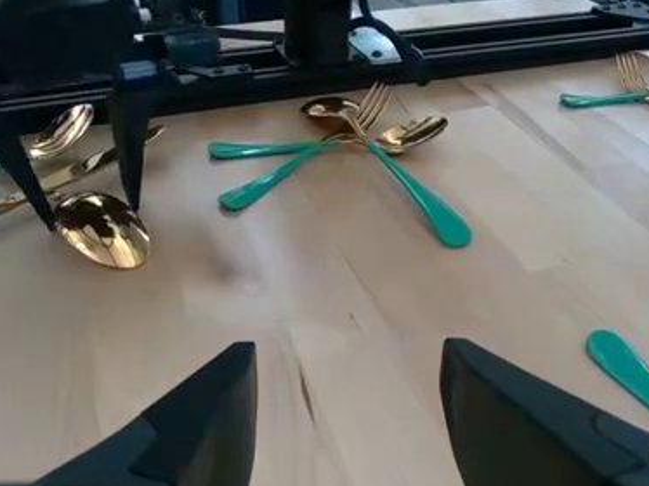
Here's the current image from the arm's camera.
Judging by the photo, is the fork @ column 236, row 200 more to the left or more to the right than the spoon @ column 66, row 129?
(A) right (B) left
A

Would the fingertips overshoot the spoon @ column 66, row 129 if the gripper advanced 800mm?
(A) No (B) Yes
B

